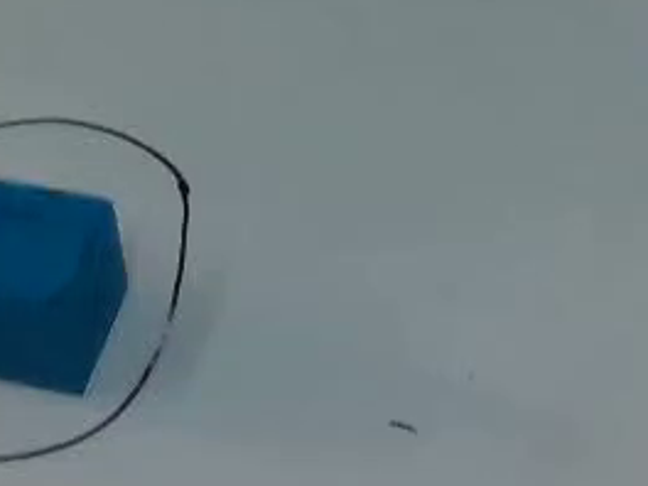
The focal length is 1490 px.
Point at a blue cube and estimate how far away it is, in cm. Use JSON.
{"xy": [25, 278], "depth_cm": 48.1}
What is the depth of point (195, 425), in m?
0.498
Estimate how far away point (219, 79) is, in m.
0.623
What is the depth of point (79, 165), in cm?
59.1
